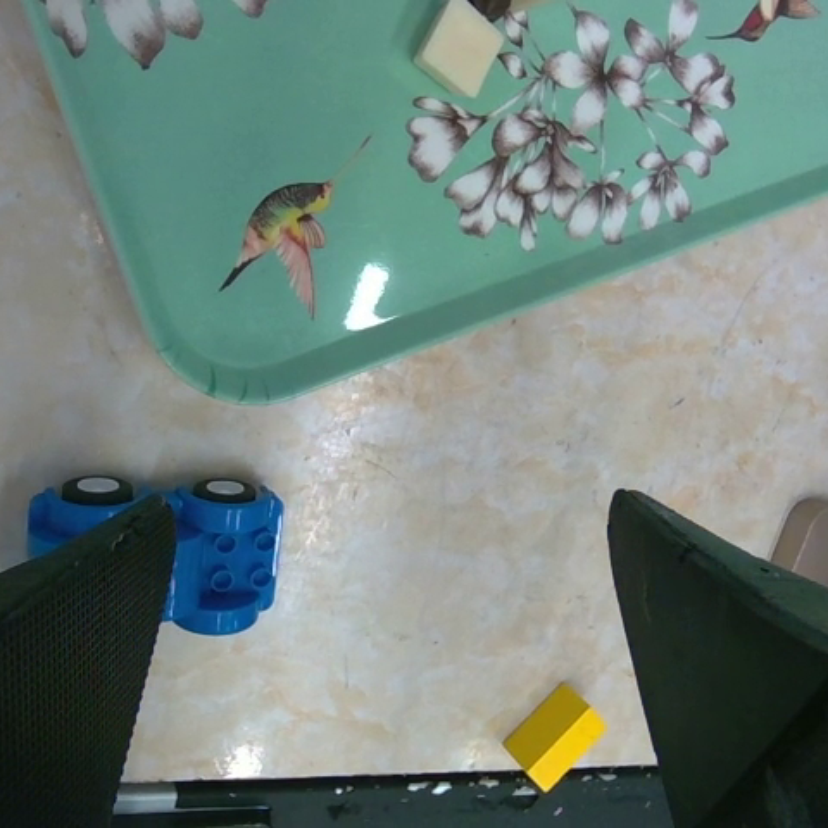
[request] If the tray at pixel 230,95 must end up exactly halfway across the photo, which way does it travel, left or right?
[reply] right
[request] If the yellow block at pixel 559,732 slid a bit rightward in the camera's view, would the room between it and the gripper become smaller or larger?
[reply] larger
